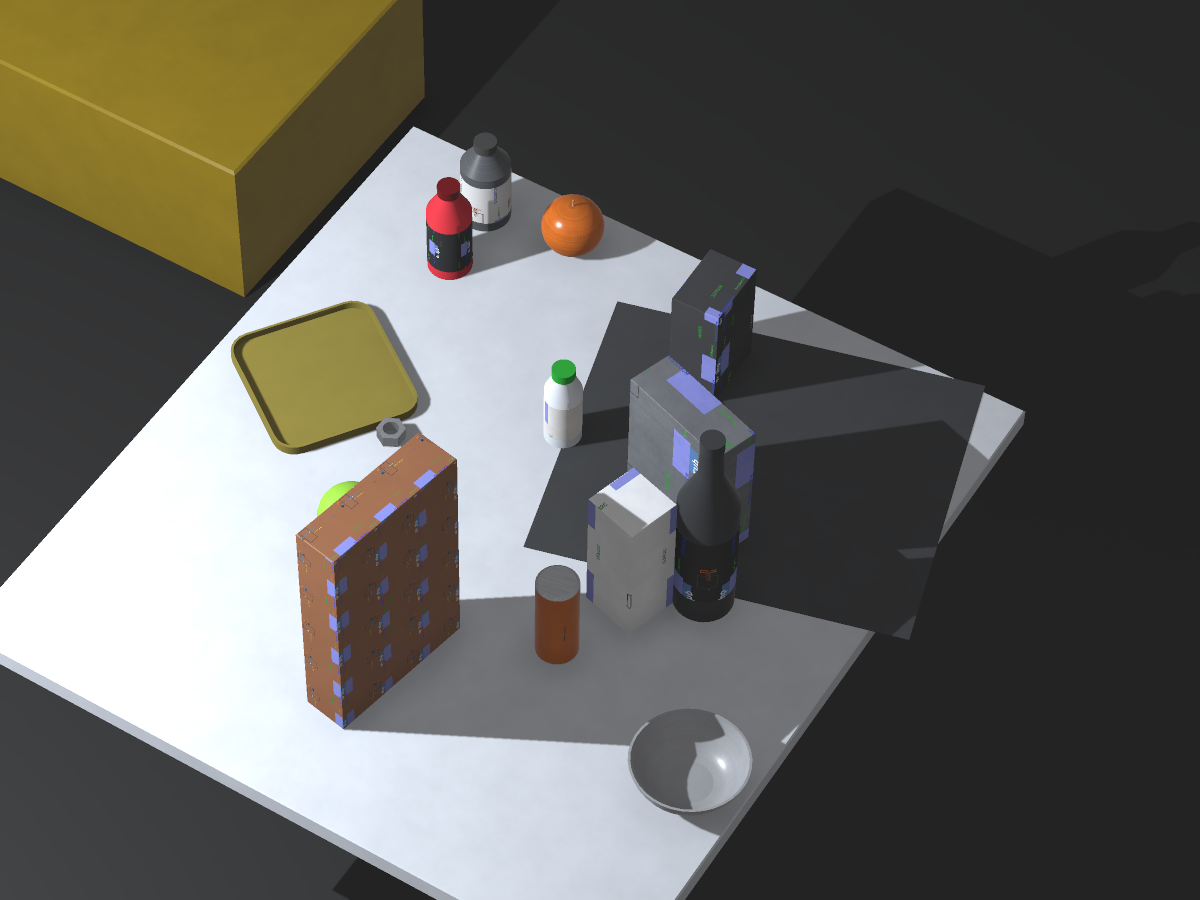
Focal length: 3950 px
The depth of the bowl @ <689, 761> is 4.61 m.
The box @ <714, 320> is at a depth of 4.84 m.
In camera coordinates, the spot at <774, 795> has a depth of 5.32 m.
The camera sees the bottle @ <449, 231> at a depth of 5.00 m.
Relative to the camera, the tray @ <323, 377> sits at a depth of 4.97 m.
